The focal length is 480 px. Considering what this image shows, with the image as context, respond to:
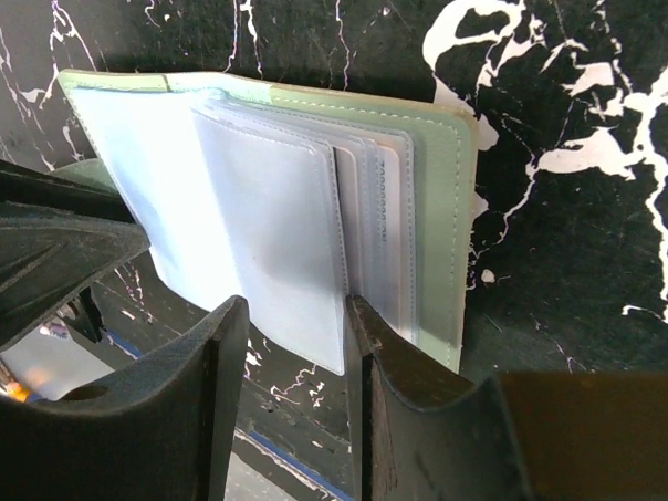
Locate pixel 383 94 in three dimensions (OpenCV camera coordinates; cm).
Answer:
(1.2, -4.0, 12.2)

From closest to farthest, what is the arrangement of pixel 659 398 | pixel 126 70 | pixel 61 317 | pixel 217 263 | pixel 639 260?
pixel 659 398
pixel 639 260
pixel 126 70
pixel 217 263
pixel 61 317

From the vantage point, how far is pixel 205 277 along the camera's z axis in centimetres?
20.3

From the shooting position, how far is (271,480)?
1.150 ft

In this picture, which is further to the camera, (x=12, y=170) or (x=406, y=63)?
(x=12, y=170)

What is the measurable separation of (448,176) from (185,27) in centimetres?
9.1

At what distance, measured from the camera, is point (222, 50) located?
14.0 cm

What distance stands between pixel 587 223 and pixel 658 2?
0.156ft

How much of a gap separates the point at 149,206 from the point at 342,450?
0.539 feet

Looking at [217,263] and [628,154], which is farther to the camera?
[217,263]

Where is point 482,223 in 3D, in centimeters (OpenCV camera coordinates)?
(4.0, -0.7, 13.0)

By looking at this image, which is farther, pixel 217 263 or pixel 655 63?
pixel 217 263

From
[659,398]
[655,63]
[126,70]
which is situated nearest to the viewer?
[659,398]

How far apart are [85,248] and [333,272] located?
0.106 meters

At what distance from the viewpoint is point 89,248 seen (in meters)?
0.190

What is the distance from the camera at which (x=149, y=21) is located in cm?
14.8

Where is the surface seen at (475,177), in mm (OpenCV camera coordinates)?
(35, -18, 120)

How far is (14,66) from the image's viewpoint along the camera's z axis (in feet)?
0.673

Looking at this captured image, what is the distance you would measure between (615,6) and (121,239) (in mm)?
182

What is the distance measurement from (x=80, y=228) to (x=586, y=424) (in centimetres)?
18.8

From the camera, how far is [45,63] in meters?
0.191

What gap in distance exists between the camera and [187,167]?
0.167m

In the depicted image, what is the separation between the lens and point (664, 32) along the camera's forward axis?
0.087 m
